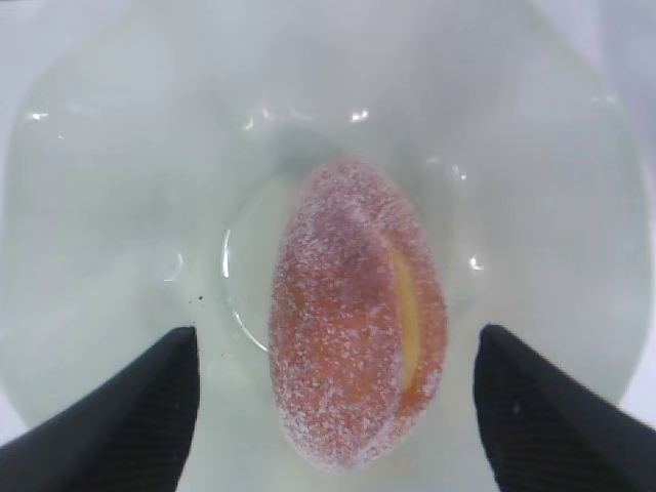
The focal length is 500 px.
How much further along its pointing direction must the tool tip go to reach the level of the bread in mm?

About 42 millimetres.

How far left/right must the TCP travel to sit in line with the bread in mm?

I'd say 6 millimetres right.

